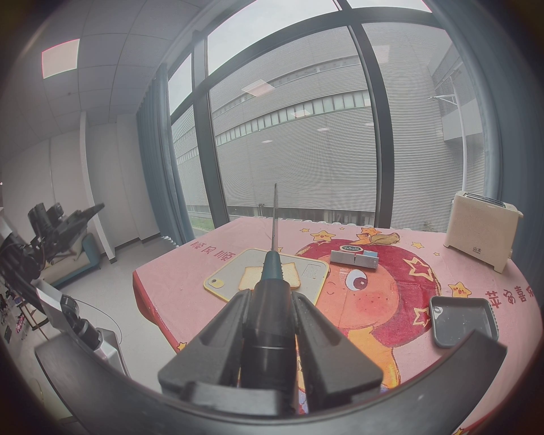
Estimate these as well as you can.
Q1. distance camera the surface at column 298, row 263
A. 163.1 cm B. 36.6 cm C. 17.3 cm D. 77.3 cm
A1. B. 36.6 cm

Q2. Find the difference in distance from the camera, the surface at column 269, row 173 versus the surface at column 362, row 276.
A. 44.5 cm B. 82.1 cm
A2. B. 82.1 cm

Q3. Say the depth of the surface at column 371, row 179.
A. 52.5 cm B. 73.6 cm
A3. B. 73.6 cm

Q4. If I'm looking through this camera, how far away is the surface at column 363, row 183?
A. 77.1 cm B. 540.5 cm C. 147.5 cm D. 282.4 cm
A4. A. 77.1 cm

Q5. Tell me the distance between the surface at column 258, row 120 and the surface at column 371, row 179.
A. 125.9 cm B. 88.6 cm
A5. B. 88.6 cm

